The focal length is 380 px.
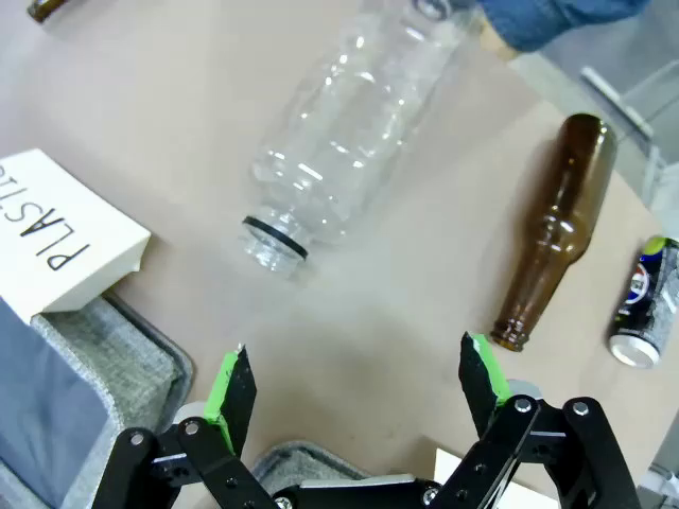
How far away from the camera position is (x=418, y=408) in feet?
0.82

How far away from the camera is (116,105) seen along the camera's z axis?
0.801 ft

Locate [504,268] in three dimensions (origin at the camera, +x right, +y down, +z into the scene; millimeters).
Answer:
(121, 5, 268)

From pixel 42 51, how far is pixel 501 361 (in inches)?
18.66

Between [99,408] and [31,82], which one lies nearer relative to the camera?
[99,408]

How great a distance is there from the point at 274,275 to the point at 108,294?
11.7 cm

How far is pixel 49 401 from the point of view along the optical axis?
0.20 metres

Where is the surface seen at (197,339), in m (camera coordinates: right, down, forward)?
(-0.093, 0.051, 0.238)

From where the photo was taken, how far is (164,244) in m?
0.24

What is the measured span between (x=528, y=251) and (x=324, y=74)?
0.637 feet

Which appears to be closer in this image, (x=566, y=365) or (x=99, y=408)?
(x=99, y=408)

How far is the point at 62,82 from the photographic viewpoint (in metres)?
0.24

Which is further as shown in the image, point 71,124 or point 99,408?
point 71,124

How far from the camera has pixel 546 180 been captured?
248 millimetres

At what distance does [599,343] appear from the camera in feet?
0.90

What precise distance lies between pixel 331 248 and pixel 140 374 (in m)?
0.14

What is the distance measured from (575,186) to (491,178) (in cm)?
6.5

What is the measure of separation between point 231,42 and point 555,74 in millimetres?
1513

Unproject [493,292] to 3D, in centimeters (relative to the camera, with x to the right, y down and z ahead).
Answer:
(11.1, 2.1, 26.5)

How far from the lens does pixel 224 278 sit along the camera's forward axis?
0.800 feet

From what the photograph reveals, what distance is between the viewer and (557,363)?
267 mm
